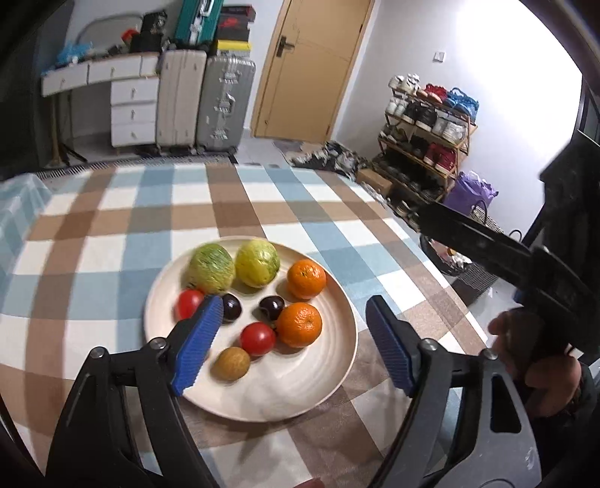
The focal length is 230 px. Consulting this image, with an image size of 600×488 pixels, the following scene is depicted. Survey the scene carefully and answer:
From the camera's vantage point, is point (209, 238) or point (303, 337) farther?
point (209, 238)

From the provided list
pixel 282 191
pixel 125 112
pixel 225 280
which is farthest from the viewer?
pixel 125 112

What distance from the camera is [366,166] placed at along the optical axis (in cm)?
200.1

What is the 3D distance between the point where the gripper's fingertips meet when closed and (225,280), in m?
0.121

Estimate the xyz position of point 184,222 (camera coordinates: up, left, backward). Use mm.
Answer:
(20, 171, -329)

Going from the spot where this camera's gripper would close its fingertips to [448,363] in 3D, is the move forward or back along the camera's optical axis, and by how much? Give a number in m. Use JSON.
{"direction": "back", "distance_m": 0.064}

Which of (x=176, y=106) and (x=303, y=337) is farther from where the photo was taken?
(x=176, y=106)

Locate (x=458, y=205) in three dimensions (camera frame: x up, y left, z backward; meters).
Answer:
(0.193, -1.064, -1.210)

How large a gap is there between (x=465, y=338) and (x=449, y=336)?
44mm

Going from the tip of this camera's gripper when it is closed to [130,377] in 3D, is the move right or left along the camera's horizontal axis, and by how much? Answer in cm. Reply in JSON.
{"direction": "left", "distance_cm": 6.1}

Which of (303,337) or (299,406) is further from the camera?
(303,337)

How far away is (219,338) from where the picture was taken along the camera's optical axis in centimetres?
20.9

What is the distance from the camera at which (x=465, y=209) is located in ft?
3.771

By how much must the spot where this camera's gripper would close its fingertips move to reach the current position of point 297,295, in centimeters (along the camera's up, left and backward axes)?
(-3.6, -0.4, -13.2)

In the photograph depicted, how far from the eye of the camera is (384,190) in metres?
1.688

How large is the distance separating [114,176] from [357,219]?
1.764 ft

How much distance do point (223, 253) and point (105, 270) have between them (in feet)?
0.554

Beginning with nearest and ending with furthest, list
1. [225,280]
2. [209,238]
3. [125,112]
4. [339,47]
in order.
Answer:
[225,280] < [209,238] < [125,112] < [339,47]

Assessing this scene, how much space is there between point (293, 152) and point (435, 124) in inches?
54.46

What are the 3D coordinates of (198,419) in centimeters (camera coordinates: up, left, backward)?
(-16.1, 8.3, -14.0)

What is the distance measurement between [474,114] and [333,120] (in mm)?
1852

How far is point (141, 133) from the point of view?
132.9cm

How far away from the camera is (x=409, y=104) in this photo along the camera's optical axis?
4.645 feet

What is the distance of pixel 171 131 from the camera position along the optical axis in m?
1.399

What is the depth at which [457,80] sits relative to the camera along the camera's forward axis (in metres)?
1.287

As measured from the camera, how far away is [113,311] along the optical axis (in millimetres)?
187

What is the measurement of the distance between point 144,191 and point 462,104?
1.789 metres
